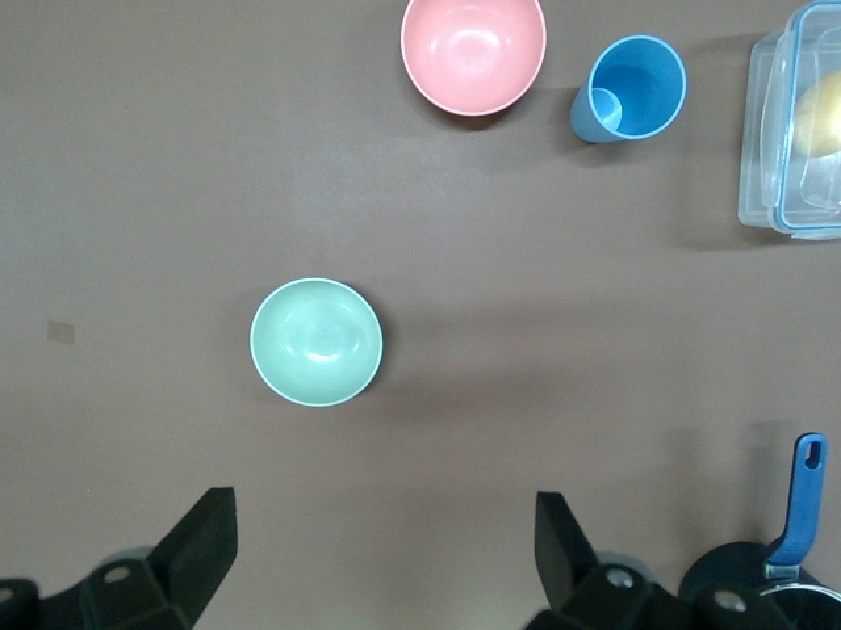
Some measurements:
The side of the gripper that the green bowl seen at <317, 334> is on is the left.
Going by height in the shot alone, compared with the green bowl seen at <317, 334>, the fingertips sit lower.
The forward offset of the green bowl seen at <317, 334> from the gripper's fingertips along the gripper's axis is 40.7 centimeters.
